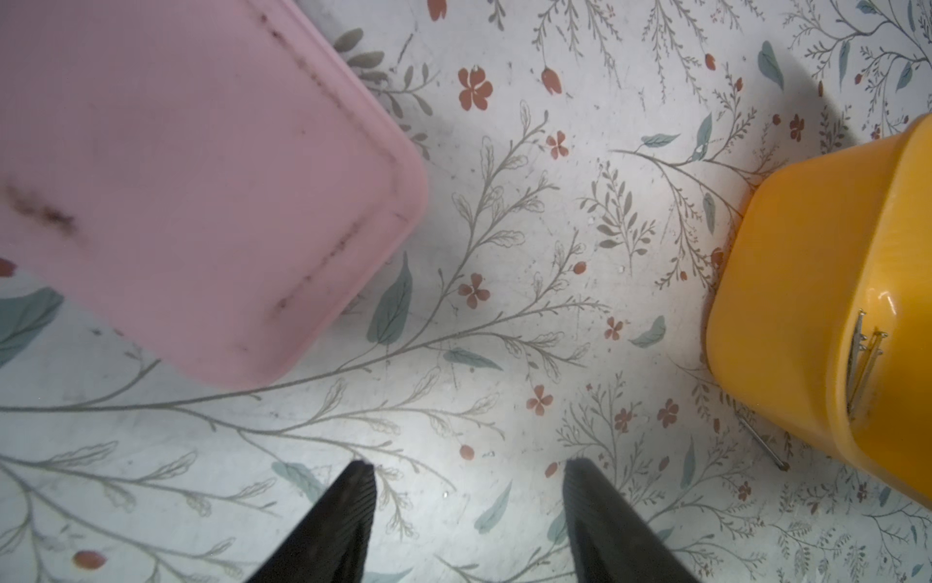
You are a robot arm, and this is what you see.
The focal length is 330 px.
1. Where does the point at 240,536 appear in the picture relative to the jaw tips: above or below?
Below.
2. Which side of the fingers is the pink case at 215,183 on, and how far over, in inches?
2.5 inches left.
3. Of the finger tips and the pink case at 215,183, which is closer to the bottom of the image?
The finger tips.
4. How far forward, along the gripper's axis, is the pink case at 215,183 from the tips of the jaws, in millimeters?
23 millimeters.
